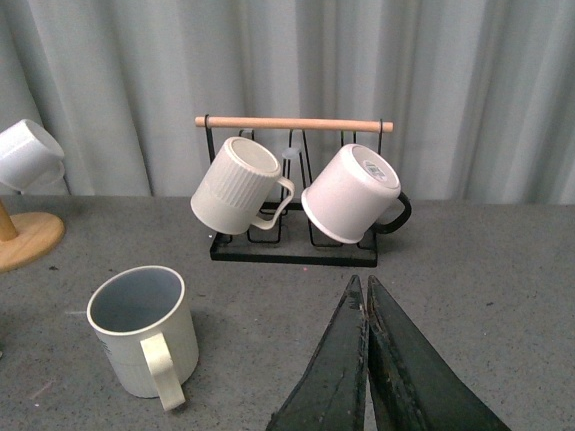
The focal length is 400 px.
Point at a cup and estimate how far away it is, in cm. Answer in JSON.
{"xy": [138, 315], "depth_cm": 40.0}
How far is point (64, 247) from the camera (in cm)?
56.2
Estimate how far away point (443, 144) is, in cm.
64.6
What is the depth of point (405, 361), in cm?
6.9
